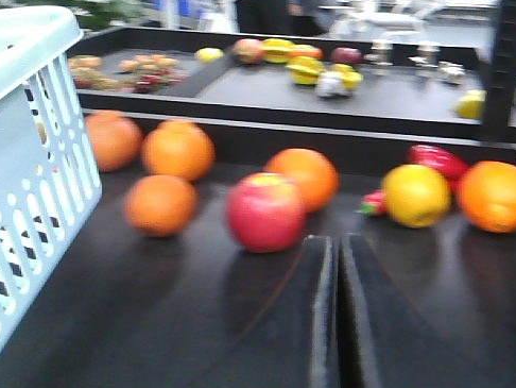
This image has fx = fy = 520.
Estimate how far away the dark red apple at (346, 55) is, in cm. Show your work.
Physical span: about 8.8 cm
Opposite edges: (331, 54), (362, 58)
Apparent span = sqrt((362 - 331)^2 + (58 - 54)^2) = 31 px
Depth = focal length * physical span / apparent span = 520 * 8.8 / 31 = 147.6 cm
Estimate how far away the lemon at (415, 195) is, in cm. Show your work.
Physical span: about 8.6 cm
Opposite edges: (385, 201), (448, 189)
Apparent span = sqrt((448 - 385)^2 + (201 - 189)^2) = 64 px
Depth = focal length * physical span / apparent span = 520 * 8.6 / 64 = 69.9 cm
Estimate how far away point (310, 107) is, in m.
1.21
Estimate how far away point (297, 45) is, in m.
1.63
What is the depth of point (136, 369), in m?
0.46
